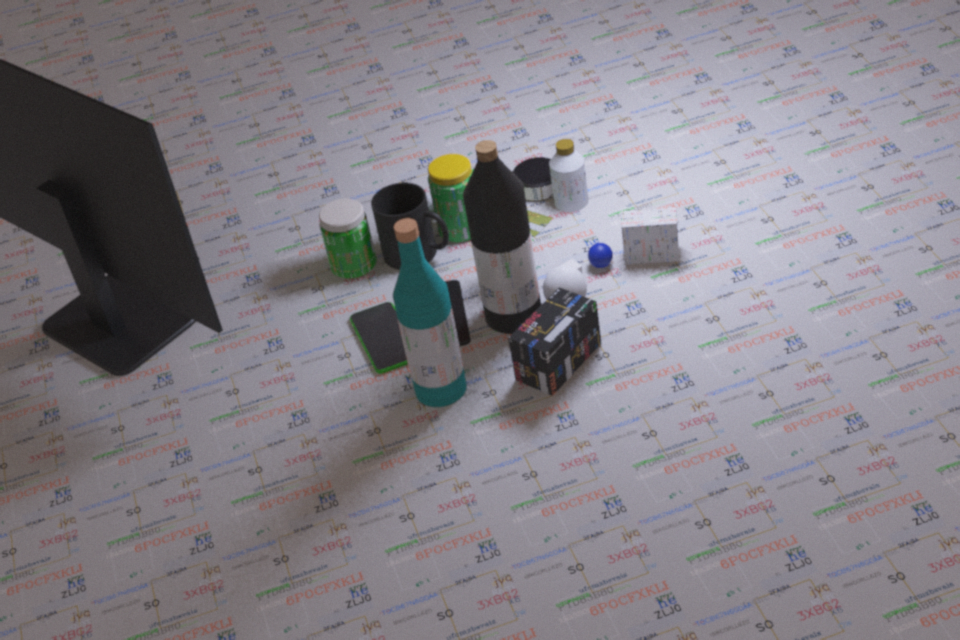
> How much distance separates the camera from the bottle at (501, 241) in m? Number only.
2.1
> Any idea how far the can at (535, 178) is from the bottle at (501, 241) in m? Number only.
0.4
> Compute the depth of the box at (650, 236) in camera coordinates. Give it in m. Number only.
2.3
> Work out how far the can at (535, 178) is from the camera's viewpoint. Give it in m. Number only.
2.4
